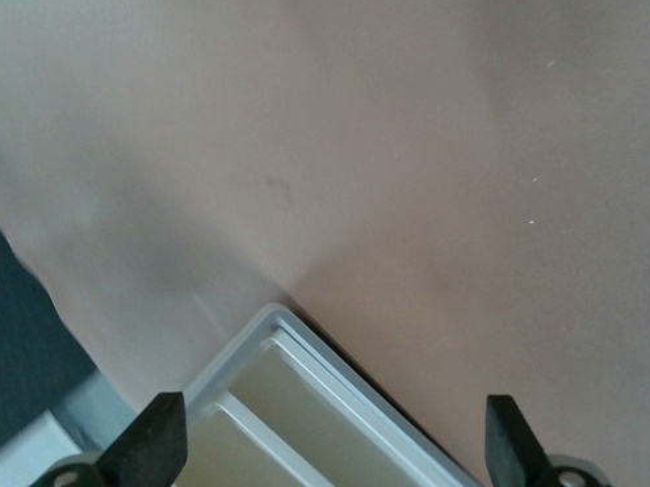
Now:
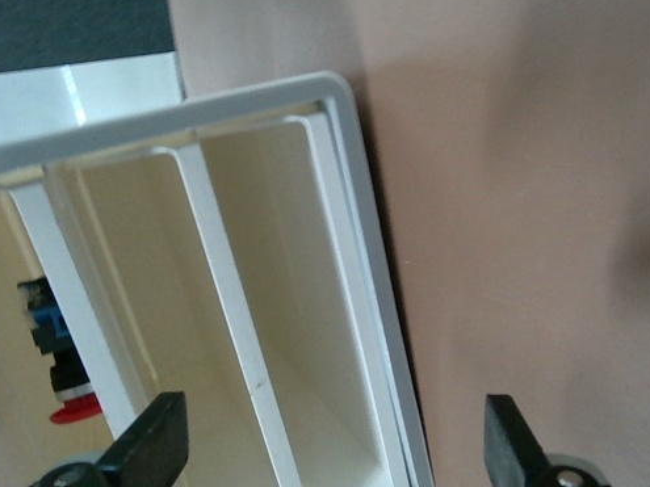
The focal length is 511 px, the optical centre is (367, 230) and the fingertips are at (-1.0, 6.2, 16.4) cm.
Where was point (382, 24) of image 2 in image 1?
[281, 261]
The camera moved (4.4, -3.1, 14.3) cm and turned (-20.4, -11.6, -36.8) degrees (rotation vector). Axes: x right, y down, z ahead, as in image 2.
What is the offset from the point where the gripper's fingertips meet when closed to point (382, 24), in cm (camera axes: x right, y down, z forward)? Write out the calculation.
Same point in image 1: (281, 261)
Lens distortion: small
Corrected for the turn = (281, 261) rotated by (20.4, 11.6, 36.8) degrees = (435, 59)
Parallax in x = 435 - 382 = 53 px
Pixels from centre = 435 - 367 = 68 px
Depth = (focal length * move right - pixels from centre * move ahead) / parallax = (511 * 4.4 - 68 * 14.3) / 53 = (2248.4 - 972.4) / 53 = 1276 / 53 = 24.1 cm
Right of the camera = (x - centre x) * depth / focal length = (382 - 367) * 24.1 / 511 = 0.7 cm
Down from the camera = (y - centre y) * depth / focal length = (24 - 230) * 24.1 / 511 = -9.7 cm
From the fingertips = (right, down, depth) - fingertips = (0.7, -9.7, 24.1) - (-1.0, 6.2, 16.4) = (1.7, -15.9, 7.7) cm
Would the fingertips close on that exact spot? no
